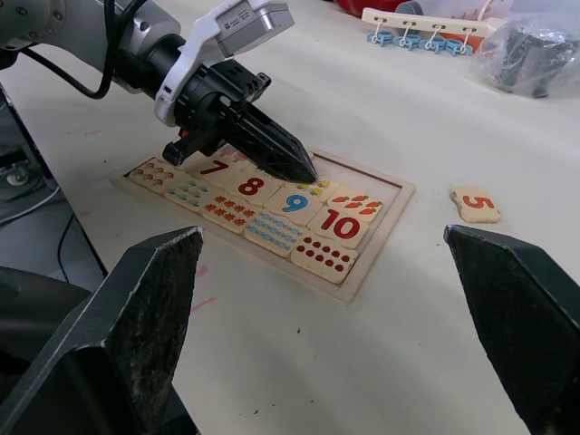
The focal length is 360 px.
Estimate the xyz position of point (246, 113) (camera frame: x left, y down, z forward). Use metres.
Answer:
(0.030, -0.069, 0.245)

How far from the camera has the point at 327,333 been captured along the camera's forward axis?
18.4cm

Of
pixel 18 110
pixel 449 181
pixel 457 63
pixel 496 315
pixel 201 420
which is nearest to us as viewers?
pixel 496 315

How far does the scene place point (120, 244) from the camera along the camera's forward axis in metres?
0.223

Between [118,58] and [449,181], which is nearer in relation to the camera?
[118,58]

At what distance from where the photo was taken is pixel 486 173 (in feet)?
0.962

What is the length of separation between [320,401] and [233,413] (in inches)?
1.54

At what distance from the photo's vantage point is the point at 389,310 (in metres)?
0.195

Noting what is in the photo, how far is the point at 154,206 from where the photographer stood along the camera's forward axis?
0.249m

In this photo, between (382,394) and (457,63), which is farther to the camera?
(457,63)

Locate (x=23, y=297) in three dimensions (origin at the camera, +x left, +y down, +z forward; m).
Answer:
(0.266, 0.084, 0.348)

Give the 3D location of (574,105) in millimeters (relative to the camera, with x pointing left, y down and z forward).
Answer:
(-328, -124, 398)

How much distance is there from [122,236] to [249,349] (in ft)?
0.376

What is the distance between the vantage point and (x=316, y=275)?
20.9 cm

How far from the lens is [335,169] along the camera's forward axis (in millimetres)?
287

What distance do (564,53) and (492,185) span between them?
8.82 inches

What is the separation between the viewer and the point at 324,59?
47.1cm

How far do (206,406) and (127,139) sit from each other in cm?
24.3

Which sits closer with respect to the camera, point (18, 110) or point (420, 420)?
point (420, 420)

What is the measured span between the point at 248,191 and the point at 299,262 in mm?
73

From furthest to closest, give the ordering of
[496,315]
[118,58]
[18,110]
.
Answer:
[18,110] → [118,58] → [496,315]

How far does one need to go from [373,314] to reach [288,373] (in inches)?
2.26

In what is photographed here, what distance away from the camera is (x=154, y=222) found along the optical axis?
0.779ft
